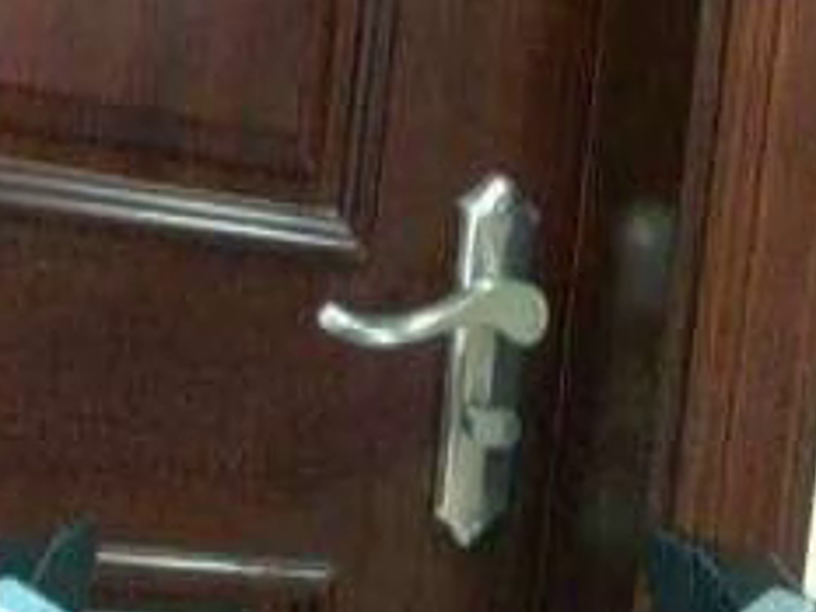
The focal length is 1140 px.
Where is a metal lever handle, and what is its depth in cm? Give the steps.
Position in the image: (502, 302)
Edges: (320, 317), (547, 312)
Size in the image = √((547 - 320)² + (317 - 312)²) = 227 px
Real size ≈ 11.4 cm
Distance = focal length · real size / size in the image = 1140 · 11.4 / 227 = 57.3 cm
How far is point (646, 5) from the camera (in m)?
0.559
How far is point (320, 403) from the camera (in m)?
0.581
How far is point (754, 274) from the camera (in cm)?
50.6
